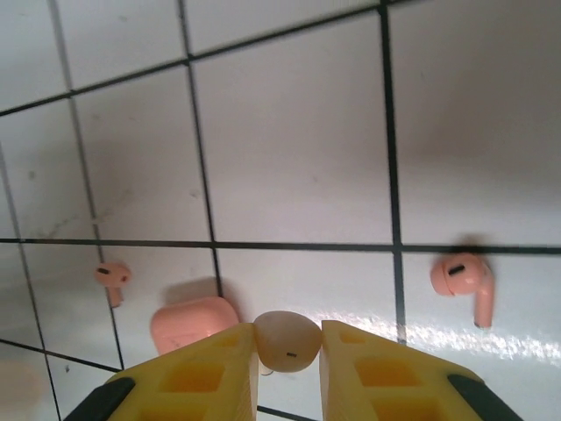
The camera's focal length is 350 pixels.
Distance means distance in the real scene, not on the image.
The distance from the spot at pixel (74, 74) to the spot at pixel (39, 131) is 5.7 centimetres.
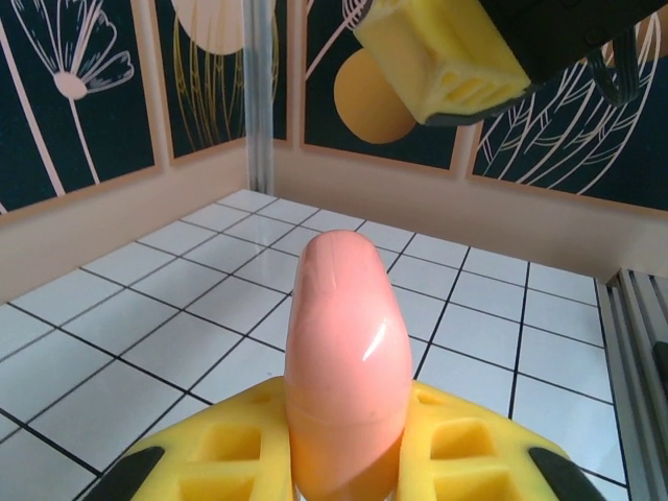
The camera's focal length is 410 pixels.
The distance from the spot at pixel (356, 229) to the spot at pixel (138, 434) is 50.4 centimetres.
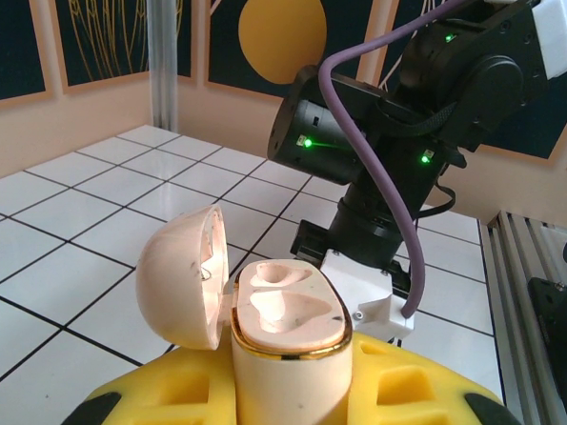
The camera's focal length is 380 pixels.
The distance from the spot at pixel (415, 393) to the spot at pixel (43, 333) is 37.2 centimetres.
